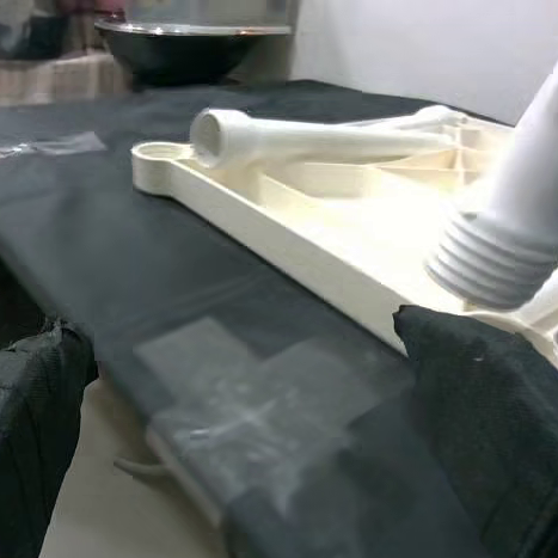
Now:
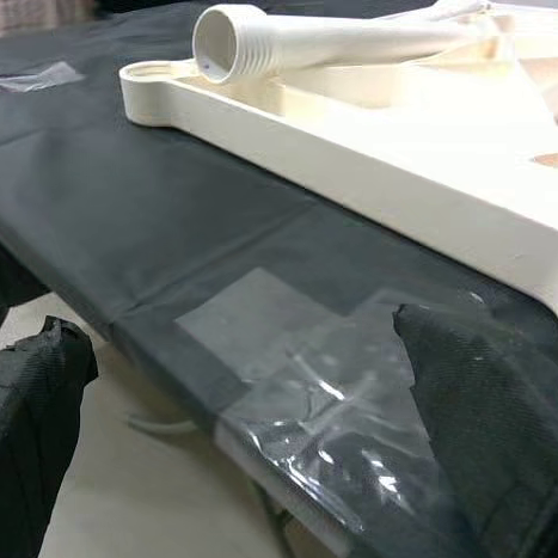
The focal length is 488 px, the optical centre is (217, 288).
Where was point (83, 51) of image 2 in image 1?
[110, 124]
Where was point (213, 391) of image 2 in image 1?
[153, 401]
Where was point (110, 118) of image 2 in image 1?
[122, 184]
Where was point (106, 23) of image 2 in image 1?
[138, 97]
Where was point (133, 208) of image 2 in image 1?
[123, 260]
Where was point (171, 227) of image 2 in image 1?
[149, 278]
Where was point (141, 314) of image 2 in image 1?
[112, 341]
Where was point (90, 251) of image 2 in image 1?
[83, 289]
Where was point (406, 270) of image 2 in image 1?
[324, 331]
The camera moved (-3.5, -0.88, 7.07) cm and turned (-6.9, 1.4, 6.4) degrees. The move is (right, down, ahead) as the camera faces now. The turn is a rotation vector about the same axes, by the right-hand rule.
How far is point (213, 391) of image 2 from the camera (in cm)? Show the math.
In image 1: (153, 401)
Lens distortion: small
Without the rotation = (153, 401) rotated by (6.9, -1.4, -6.4) degrees = (152, 348)
Shift in x = 152 - 213 = -61 px
Pixels from centre = 152 - 217 = -65 px
Depth = (focal length * move right - pixels from centre * move ahead) / shift = (488 * (-3.5) - (-65) * 7.07) / (-61) = (-1708 - (-459.55)) / (-61) = -1248.45 / (-61) = 20.5 cm
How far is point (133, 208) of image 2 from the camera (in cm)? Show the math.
In image 1: (123, 260)
Lens distortion: small
Without the rotation = (123, 260) rotated by (6.9, -1.4, -6.4) degrees = (103, 212)
Shift in x = 103 - 133 = -30 px
Pixels from centre = 103 - 217 = -114 px
Depth = (focal length * move right - pixels from centre * move ahead) / shift = (488 * (-3.5) - (-114) * 7.07) / (-30) = (-1708 - (-805.98)) / (-30) = -902.02 / (-30) = 30.1 cm
